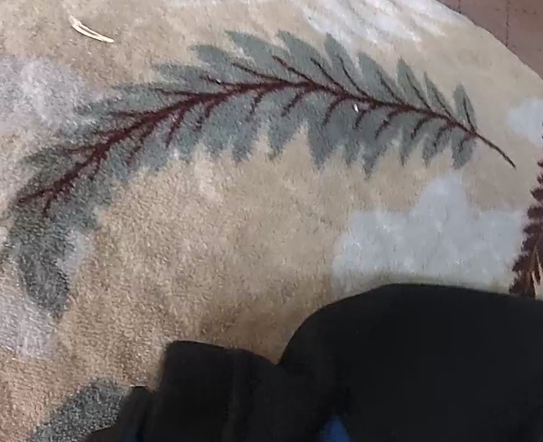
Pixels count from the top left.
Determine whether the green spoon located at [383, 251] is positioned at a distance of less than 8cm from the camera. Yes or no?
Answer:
This photo doesn't show any green spoon.
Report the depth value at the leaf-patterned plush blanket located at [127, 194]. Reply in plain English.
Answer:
That's 12.0cm.
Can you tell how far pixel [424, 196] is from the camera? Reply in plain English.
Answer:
Roughly 16.7cm.
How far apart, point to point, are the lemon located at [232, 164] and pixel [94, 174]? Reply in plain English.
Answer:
There isn't a lemon in this view.
